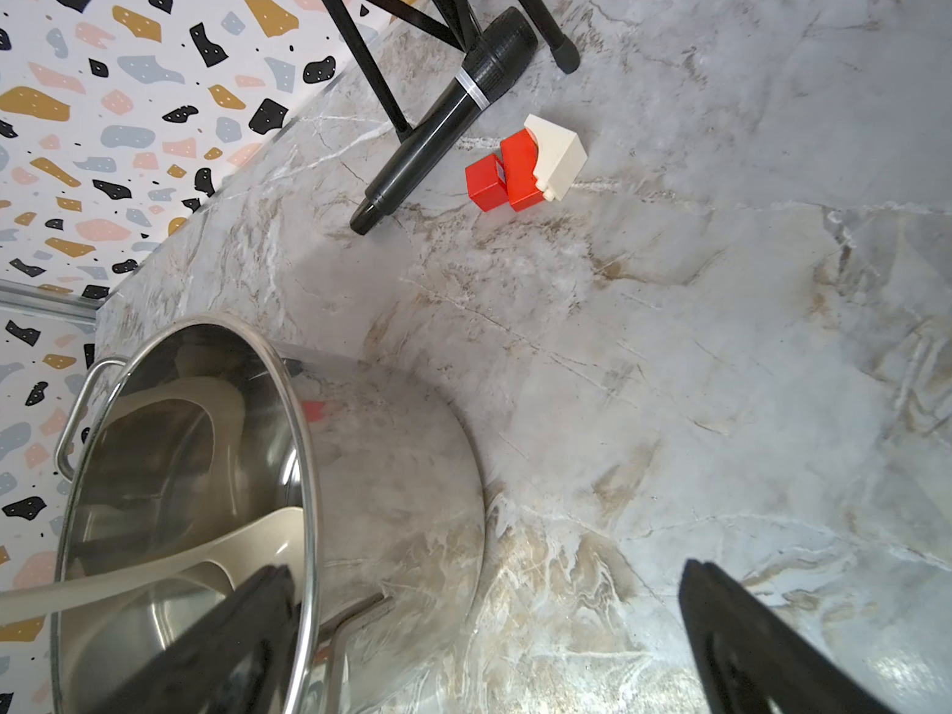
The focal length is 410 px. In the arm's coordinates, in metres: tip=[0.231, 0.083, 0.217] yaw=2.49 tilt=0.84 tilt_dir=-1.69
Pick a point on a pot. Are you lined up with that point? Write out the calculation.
Pot: pixel (366, 447)
Spot straight below the gripper: (647, 500)
Error right in the image: about -0.117 m
Error up in the image: about 0.029 m
Image right, in the arm's axes = (cos(yaw), sin(yaw)) = (cos(2.49), sin(2.49)) = (-0.795, 0.606)
Image up, in the arm's axes = (-sin(yaw), cos(yaw)) = (-0.606, -0.795)
Move = error right * image right + error up * image up = -0.117 * (-0.795, 0.606) + 0.029 * (-0.606, -0.795) = (0.075, -0.094) m
Goal = tip + move = (0.231, 0.083) + (0.075, -0.094) = (0.306, -0.011) m
Distance to move = sqrt(0.075^2 + (-0.094)^2) = 0.120 m
Lined up (within 0.02 m)? 0.120 >= 0.02, so no
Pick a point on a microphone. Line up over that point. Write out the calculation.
Microphone: pixel (497, 59)
Spot straight below the gripper: (647, 500)
Error right in the image: about -0.087 m
Error up in the image: about 0.326 m
Image right, in the arm's axes = (cos(yaw), sin(yaw)) = (cos(2.49), sin(2.49)) = (-0.795, 0.606)
Image up, in the arm's axes = (-sin(yaw), cos(yaw)) = (-0.606, -0.795)
Move = error right * image right + error up * image up = -0.087 * (-0.795, 0.606) + 0.326 * (-0.606, -0.795) = (-0.128, -0.312) m
Goal = tip + move = (0.231, 0.083) + (-0.128, -0.312) = (0.103, -0.229) m
Distance to move = sqrt((-0.128)^2 + (-0.312)^2) = 0.337 m
Lined up already (within 0.02 m)? 0.337 >= 0.02, so no
